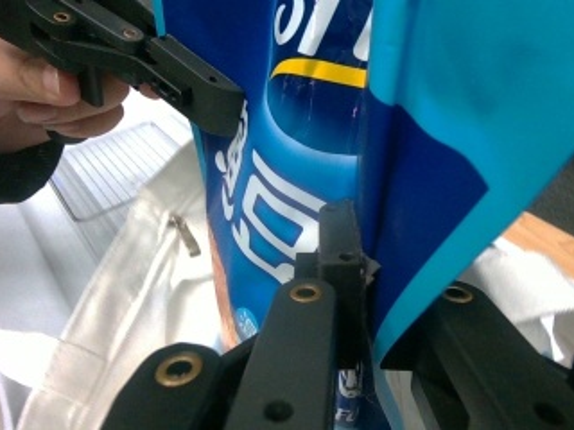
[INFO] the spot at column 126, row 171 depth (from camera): 19 inches
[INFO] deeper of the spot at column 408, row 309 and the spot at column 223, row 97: the spot at column 223, row 97
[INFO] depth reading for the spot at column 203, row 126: 6 inches
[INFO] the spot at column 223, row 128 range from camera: 6 inches
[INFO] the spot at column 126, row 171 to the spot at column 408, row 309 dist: 19 inches
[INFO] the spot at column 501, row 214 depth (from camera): 2 inches
